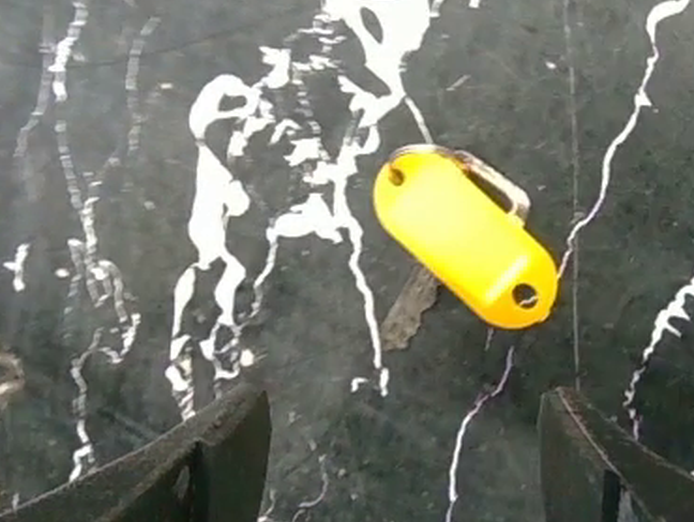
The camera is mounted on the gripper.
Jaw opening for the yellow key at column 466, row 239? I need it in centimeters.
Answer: 2.6 centimeters
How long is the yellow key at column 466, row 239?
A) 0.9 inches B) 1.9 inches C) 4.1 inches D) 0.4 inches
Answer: B
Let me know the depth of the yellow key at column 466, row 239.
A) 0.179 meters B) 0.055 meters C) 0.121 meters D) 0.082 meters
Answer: A
